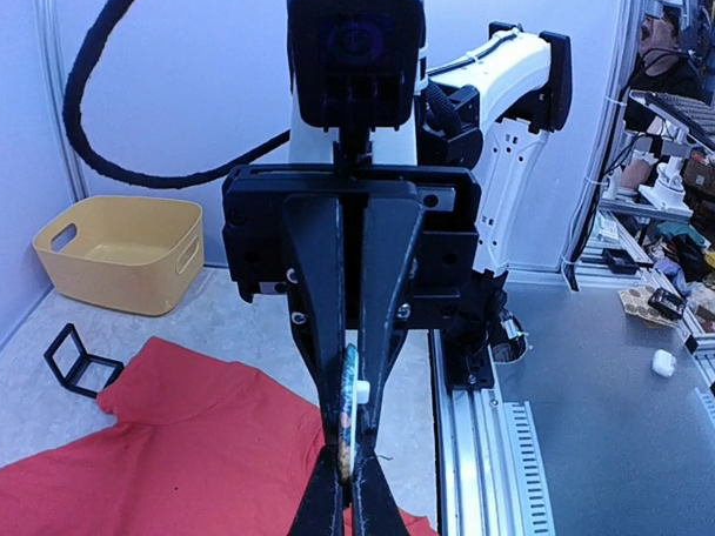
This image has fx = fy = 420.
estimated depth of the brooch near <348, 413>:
3 in
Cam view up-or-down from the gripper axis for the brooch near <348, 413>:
up
